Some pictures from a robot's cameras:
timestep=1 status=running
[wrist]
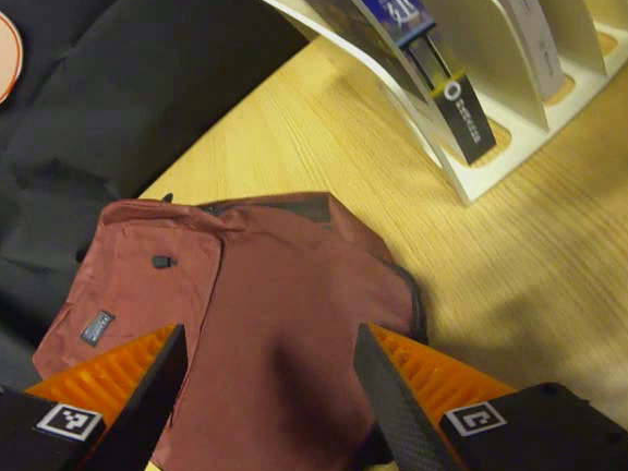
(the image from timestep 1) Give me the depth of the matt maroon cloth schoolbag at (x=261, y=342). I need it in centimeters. 21.9cm
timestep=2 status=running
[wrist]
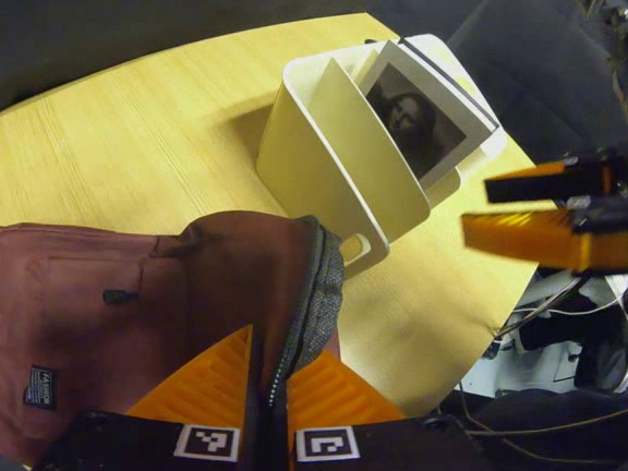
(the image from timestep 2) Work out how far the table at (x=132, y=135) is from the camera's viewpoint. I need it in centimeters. 44.5cm
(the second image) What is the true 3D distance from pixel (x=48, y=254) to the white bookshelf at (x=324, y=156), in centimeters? 32.0cm
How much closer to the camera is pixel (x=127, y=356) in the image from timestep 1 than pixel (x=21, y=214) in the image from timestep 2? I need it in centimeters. 23.4cm
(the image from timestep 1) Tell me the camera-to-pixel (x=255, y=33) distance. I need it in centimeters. 52.3cm
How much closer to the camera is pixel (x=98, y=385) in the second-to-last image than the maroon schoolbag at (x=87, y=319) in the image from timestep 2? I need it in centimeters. 19.8cm
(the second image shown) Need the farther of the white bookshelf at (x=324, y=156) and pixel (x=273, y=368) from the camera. the white bookshelf at (x=324, y=156)
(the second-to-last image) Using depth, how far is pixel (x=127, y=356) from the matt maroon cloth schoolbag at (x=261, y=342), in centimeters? 11.8cm
